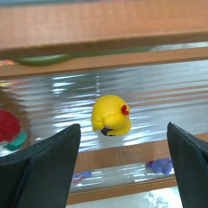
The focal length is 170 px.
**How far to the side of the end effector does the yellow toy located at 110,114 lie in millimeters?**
From here, 11 mm to the left.

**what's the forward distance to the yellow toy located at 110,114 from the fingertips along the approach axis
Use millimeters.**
7 mm in the pointing direction.

